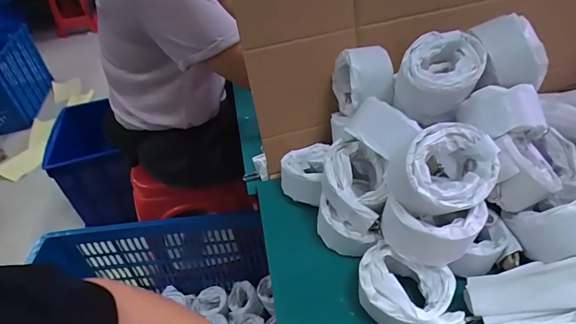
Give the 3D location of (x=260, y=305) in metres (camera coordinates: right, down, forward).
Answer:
(-0.079, 0.420, 1.111)

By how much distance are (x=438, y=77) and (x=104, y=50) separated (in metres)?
0.790

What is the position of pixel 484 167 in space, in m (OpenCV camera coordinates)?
(0.199, 0.006, 0.384)

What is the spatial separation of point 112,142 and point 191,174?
54.2 centimetres

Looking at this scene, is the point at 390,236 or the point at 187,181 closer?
the point at 390,236

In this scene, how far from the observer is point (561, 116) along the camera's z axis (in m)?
0.509

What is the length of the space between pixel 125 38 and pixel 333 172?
620 millimetres

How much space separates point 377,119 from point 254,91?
200 mm

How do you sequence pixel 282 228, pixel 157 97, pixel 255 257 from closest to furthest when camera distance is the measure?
1. pixel 282 228
2. pixel 157 97
3. pixel 255 257

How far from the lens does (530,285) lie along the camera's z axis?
0.361m

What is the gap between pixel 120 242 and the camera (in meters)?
1.048

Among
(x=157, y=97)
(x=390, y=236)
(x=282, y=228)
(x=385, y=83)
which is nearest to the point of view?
(x=390, y=236)

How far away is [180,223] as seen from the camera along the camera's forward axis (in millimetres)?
1021

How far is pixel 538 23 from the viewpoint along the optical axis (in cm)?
61.5

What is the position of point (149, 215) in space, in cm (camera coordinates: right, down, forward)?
(-40.8, 15.9, 111.9)

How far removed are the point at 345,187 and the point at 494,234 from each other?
7.11 inches

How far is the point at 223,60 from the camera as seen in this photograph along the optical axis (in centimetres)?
67.1

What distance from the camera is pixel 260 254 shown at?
43.86 inches

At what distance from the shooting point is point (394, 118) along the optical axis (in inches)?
17.04

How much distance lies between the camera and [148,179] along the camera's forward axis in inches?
39.94

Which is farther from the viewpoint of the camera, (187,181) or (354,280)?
(187,181)

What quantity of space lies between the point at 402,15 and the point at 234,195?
64.2 centimetres

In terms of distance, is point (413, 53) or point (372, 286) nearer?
point (372, 286)
